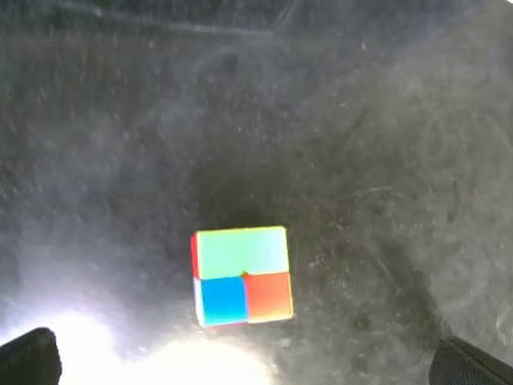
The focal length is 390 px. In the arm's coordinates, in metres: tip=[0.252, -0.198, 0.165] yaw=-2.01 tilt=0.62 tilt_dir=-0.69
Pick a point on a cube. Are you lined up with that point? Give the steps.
Cube: pixel (245, 276)
Where the gripper would land if lowered straight down: (211, 298)
Error right in the picture ≈ 0.018 m
Error up in the picture ≈ 0.012 m
Picture right, in the arm's axes = (cos(yaw), sin(yaw)) = (cos(-2.01), sin(-2.01)) = (-0.425, -0.905)
Picture up, in the arm's axes = (-sin(yaw), cos(yaw)) = (0.905, -0.425)
Move = error right × picture right + error up × picture up = 0.018 × (-0.425, -0.905) + 0.012 × (0.905, -0.425) = (0.003, -0.021) m
New position = tip + move = (0.252, -0.198) + (0.003, -0.021) = (0.255, -0.219) m
Length of the move = √(0.003² + (-0.021)²) = 0.021 m
Lined up (within 0.02 m)? 0.021 ≥ 0.02, so no
